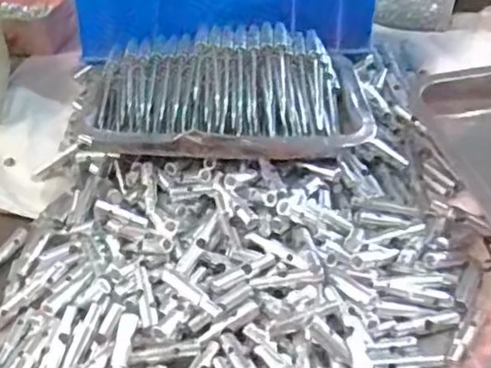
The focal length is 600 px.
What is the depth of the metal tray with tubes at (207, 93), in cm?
55.9
